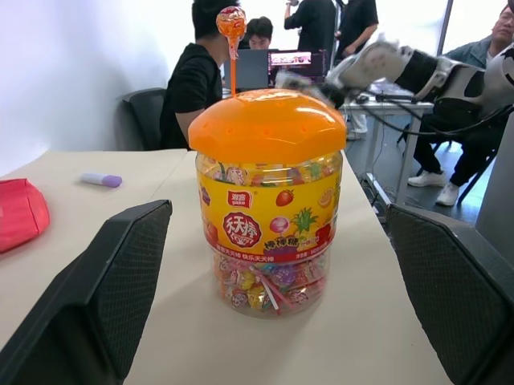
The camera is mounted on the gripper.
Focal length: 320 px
### How long is the jar please?
19cm.

### I'm curious how wide the jar is.
It measures about 11cm.

